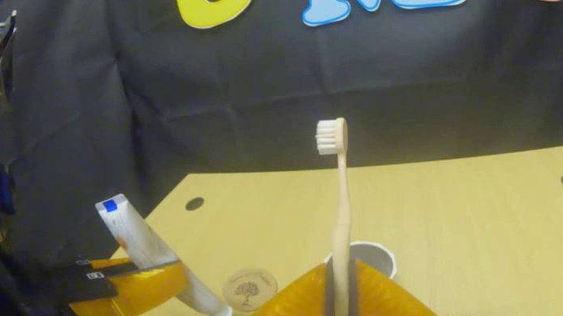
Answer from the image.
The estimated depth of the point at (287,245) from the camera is 15.3 in.
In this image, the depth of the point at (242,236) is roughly 16.9 in.
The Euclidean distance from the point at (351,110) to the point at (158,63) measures 20.5 in.
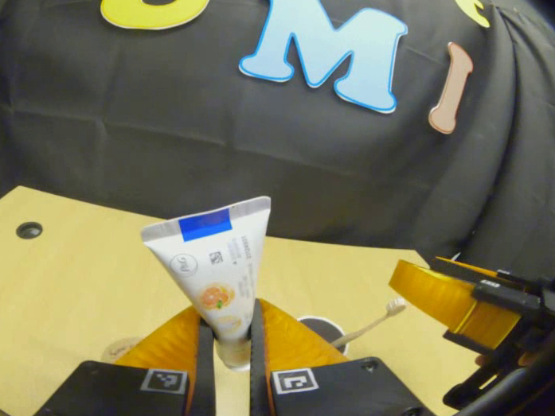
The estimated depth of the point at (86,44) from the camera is 15.0 in.
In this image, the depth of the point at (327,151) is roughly 24.4 in.
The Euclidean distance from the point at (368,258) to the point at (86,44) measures 39.6 in.
